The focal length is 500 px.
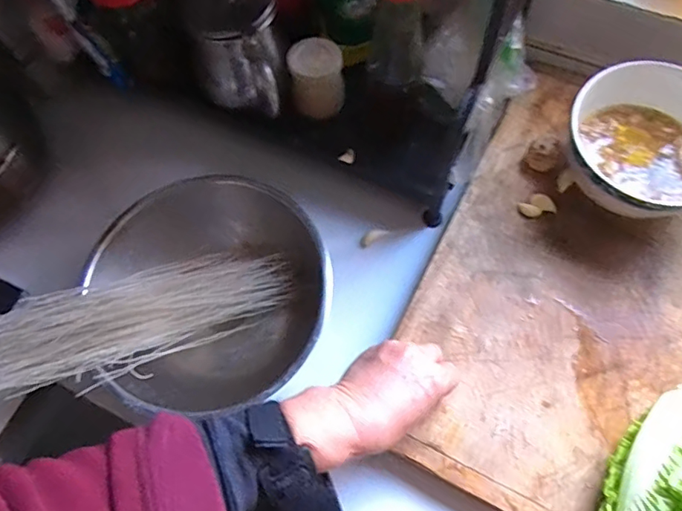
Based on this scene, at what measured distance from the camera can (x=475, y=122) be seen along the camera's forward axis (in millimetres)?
496

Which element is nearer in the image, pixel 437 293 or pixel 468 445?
pixel 468 445

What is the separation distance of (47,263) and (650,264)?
643 millimetres

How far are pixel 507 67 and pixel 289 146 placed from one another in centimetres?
23.5

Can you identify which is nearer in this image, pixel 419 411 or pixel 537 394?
pixel 419 411

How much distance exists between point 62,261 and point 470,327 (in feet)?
1.53

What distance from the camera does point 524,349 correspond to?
462 mm

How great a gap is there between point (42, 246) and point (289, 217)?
0.940 ft

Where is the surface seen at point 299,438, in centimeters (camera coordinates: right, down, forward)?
(-2.7, 11.8, 32.5)

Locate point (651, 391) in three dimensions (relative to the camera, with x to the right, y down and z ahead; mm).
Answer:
(272, 119, 441)

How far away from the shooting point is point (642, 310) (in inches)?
18.58

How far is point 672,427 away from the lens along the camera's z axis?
388 millimetres

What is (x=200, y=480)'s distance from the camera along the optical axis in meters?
0.29

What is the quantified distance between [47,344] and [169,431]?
165mm

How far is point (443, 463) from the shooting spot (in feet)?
1.40

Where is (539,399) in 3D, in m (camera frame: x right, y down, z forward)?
(0.175, 0.127, 0.445)

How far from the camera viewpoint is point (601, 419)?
437 mm

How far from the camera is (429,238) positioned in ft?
1.77

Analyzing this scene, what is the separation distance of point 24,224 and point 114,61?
0.674ft

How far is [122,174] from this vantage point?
23.58 inches

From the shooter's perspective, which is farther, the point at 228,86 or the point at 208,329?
the point at 228,86

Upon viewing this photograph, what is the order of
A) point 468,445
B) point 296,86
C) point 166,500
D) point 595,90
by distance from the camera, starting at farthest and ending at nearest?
point 296,86 > point 595,90 > point 468,445 > point 166,500

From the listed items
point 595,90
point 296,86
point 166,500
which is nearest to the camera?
point 166,500
